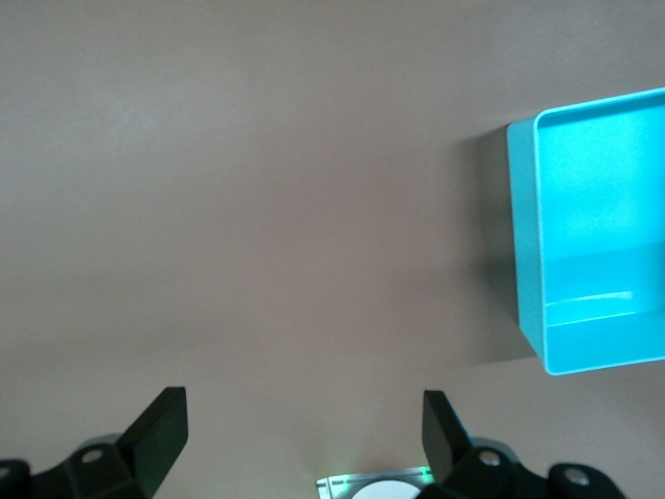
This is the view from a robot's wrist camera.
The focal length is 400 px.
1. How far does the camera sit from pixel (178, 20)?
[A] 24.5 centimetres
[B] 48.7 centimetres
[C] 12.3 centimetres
B
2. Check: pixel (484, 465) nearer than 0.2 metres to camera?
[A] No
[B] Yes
B
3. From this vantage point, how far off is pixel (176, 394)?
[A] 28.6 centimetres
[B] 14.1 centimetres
B
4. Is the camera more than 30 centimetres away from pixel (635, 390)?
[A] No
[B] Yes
B
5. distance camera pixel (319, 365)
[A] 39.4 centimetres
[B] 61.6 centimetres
B
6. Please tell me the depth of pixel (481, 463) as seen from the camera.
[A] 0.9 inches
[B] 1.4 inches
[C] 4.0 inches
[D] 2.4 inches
C
